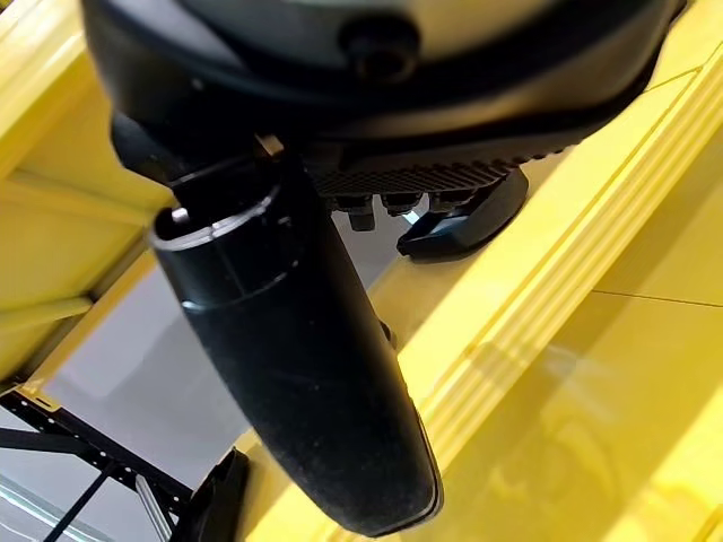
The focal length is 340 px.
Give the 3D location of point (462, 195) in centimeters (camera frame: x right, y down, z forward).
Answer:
(2.7, -2.3, 9.1)

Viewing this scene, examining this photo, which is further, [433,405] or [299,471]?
[433,405]

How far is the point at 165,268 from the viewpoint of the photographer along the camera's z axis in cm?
6.0

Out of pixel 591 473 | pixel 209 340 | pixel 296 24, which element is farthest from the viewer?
pixel 591 473

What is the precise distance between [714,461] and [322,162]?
53.8 centimetres

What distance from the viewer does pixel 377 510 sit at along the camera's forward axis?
8.2cm

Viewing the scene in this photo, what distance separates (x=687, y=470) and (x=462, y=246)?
0.353 meters

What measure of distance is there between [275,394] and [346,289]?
0.95 inches

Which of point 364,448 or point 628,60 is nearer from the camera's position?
point 628,60

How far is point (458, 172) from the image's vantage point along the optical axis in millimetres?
70

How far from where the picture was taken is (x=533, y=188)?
413 millimetres

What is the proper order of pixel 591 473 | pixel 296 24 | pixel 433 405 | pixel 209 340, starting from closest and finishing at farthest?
1. pixel 296 24
2. pixel 209 340
3. pixel 433 405
4. pixel 591 473

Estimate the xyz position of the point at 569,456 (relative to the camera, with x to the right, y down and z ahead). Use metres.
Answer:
(0.298, 0.252, 0.488)

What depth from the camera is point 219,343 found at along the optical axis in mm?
63

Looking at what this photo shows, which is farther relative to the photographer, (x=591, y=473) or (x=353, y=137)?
(x=591, y=473)

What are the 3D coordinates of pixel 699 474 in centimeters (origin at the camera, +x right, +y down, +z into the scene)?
(36.9, 21.2, 36.4)

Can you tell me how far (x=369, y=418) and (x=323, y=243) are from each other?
0.123 ft

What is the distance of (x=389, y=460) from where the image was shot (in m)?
0.077

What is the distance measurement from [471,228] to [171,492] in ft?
2.630

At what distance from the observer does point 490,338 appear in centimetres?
27.6

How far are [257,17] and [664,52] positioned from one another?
592 mm

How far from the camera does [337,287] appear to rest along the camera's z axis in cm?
6.4

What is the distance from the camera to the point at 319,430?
0.226 feet
